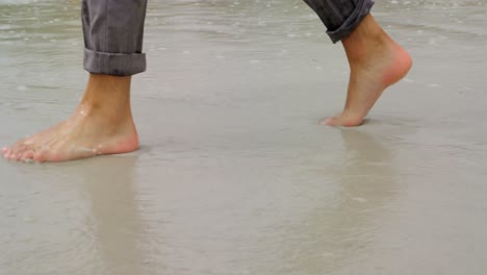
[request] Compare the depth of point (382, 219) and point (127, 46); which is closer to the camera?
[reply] Point (382, 219), by the look of it.
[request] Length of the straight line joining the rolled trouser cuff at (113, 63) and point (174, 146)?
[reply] It comes to 0.20 m.
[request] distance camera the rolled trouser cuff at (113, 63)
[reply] I'd estimate 2.21 m.
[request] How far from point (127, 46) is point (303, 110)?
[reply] Around 0.50 m, point to point.
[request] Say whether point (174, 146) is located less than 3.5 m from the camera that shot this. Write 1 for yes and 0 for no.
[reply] 1
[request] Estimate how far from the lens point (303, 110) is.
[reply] Roughly 2.57 m.
